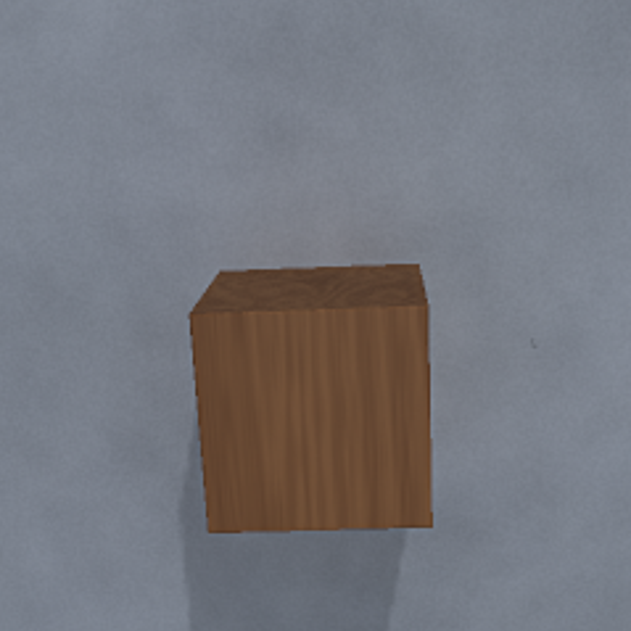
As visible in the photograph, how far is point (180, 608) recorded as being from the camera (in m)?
0.261

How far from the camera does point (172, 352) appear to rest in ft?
0.811

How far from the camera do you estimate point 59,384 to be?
0.821 feet

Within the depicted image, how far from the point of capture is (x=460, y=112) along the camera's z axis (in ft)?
0.764

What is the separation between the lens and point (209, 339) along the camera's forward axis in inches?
7.93

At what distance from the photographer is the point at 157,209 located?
0.240m

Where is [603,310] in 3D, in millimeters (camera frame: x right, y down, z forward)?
(62, -1, 240)

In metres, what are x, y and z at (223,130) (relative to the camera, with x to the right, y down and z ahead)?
(-0.019, -0.038, 0.236)

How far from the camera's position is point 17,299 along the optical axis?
0.808 feet

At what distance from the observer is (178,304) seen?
245 millimetres
